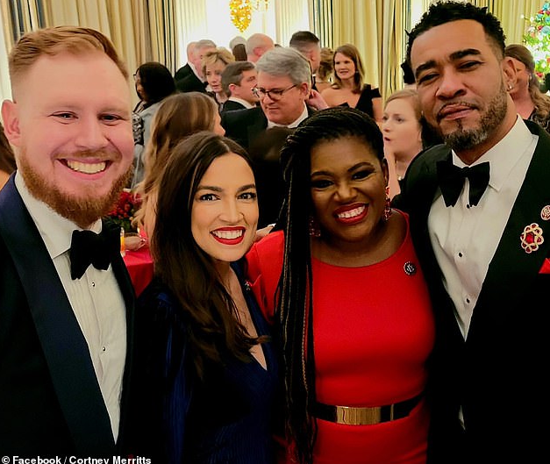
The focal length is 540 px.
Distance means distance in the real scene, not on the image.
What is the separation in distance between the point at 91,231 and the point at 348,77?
170 inches

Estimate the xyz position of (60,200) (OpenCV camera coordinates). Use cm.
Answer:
(-44, -6, 110)

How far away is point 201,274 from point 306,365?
397 mm

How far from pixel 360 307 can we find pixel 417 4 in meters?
9.56

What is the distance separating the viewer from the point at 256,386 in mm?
1433

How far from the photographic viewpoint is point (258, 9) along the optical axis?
920 centimetres

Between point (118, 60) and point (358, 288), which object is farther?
point (358, 288)

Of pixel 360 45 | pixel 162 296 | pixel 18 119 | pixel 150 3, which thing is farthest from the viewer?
pixel 360 45

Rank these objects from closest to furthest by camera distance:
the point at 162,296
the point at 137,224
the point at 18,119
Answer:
1. the point at 18,119
2. the point at 162,296
3. the point at 137,224

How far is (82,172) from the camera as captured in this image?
1.10 meters

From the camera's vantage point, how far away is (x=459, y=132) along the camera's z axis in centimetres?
155

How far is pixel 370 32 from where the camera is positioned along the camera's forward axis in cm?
974

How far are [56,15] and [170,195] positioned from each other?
21.4 ft

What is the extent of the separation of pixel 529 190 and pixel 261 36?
4.58 metres

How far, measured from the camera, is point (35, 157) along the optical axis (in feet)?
3.51

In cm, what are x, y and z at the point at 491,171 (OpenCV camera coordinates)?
(62, -17, 153)

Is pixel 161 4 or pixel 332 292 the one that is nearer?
pixel 332 292

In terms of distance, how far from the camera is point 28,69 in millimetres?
1062

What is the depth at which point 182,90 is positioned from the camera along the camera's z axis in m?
5.72

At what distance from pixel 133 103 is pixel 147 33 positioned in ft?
3.75

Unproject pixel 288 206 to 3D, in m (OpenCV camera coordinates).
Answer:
(0.04, -0.08, 1.60)

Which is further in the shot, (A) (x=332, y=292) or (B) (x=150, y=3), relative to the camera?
(B) (x=150, y=3)

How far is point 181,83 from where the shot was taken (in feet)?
18.8
